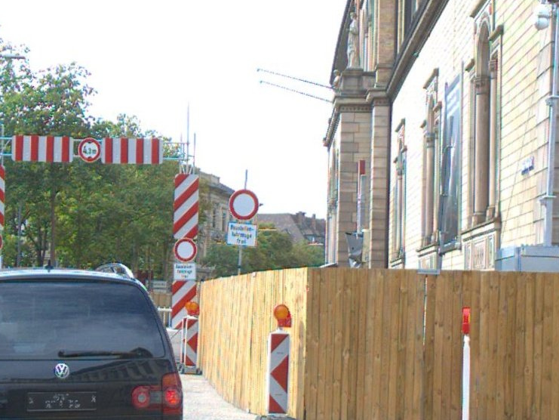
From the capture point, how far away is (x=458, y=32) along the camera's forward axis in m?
30.8

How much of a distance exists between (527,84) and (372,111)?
1116 inches

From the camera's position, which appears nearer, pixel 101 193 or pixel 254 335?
pixel 254 335

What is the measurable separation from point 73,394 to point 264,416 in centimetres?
901

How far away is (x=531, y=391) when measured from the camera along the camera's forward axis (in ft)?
48.6

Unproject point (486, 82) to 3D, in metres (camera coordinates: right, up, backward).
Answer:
(4.51, 2.63, -27.19)

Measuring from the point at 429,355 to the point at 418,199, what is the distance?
77.4ft

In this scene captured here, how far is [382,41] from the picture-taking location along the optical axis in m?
49.4

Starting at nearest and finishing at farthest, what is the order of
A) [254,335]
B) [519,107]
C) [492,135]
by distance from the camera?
[254,335] < [519,107] < [492,135]

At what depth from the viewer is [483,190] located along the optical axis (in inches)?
1064

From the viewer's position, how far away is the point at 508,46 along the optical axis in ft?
78.8

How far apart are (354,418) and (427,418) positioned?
3.20ft

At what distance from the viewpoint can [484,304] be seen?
15046 millimetres

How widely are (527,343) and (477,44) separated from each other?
13.4m

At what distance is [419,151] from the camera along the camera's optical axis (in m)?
38.6

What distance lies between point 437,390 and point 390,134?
34.4 metres

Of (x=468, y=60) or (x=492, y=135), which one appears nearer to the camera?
(x=492, y=135)

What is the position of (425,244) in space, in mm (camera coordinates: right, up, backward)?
(4248, -973, -35823)

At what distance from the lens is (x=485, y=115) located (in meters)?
27.2

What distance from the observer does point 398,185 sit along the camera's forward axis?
45.4 m

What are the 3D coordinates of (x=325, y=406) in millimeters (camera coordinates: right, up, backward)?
(596, -2394, -15611)

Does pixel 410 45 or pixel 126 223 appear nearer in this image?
pixel 410 45

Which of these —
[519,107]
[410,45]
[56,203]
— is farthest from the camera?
[56,203]
